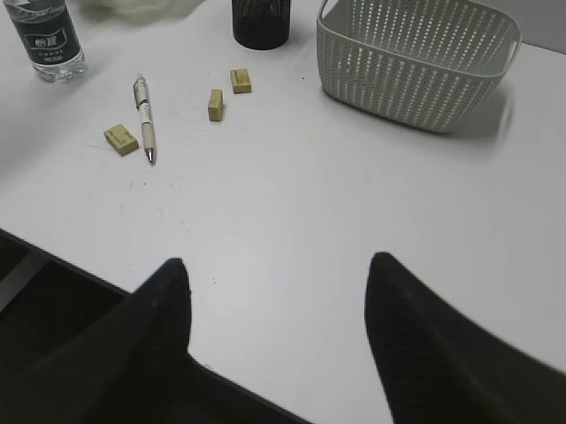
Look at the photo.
The lateral shift required before the jaws line up with the pen is 15.6 centimeters left.
Aligning the TCP with the small olive-tan eraser at pixel x=215, y=105 requires a shift to the left.
The yellow eraser at pixel x=120, y=139 lies roughly 37.9 centimeters from the fingertips.
